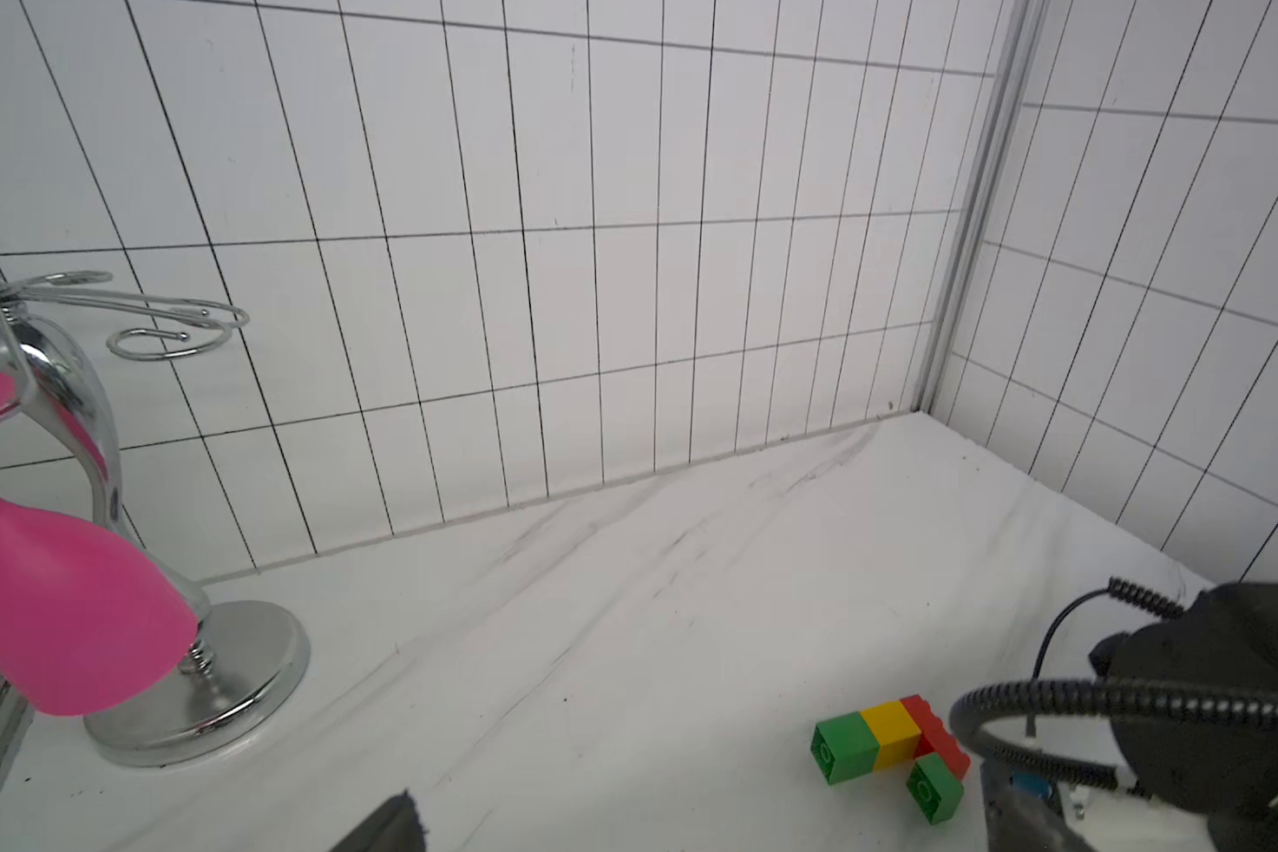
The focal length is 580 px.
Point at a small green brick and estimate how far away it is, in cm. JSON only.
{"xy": [847, 747], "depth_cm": 43.3}
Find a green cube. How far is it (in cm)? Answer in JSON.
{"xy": [933, 783], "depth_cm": 41.5}
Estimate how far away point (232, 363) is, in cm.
51.5
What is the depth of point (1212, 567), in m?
0.687
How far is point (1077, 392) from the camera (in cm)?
77.1
